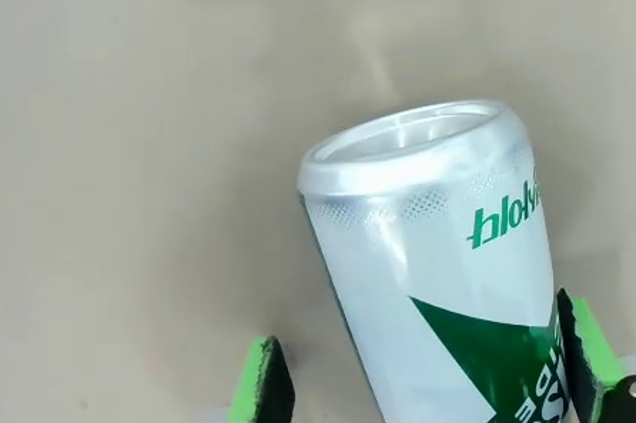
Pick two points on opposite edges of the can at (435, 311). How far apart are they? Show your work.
Actual span ~ 4.7 cm
Endpoints: (348, 327), (552, 291)
Span in pixels = sqrt((552 - 348)**2 + (327 - 291)**2) = 207 px
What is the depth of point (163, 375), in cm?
14.8
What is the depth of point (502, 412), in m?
0.108
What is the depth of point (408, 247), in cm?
9.7
